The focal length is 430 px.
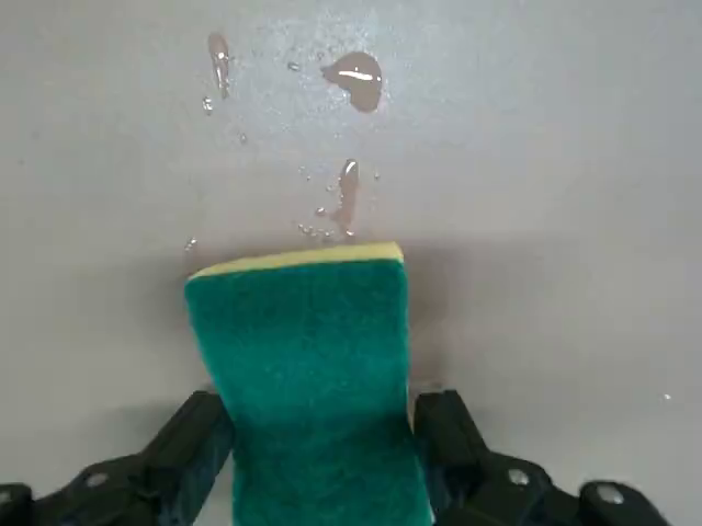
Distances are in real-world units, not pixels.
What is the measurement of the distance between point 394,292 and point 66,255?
12.2 centimetres

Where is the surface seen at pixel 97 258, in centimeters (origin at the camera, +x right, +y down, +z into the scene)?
(-9.5, -0.3, 15.5)

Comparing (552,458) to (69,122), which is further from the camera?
(552,458)

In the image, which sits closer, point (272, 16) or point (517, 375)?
point (272, 16)

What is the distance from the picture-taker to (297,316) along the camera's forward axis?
12.7cm

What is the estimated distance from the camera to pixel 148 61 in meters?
0.14

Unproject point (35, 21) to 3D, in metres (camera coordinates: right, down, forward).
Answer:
(-0.105, -0.081, 0.139)

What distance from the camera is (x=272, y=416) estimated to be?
0.443ft

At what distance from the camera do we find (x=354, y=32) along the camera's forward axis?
0.14 meters

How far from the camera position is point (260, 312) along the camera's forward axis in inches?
4.97

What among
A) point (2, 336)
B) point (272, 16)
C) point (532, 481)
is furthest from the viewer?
point (2, 336)

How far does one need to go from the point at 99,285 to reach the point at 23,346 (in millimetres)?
40

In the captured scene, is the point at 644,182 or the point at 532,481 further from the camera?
the point at 644,182

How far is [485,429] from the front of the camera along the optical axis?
0.17 metres

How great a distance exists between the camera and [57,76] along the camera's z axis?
0.468ft

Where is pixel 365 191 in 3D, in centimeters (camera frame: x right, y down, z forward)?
(0.4, -2.7, 15.1)

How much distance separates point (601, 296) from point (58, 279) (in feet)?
0.67

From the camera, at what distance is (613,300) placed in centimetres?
16.0

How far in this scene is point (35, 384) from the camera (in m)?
0.17

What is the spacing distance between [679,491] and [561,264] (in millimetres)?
114

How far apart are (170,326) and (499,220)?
0.13 metres

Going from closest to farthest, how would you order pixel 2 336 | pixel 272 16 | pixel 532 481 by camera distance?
pixel 532 481 < pixel 272 16 < pixel 2 336

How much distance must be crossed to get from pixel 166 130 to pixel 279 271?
0.225 feet
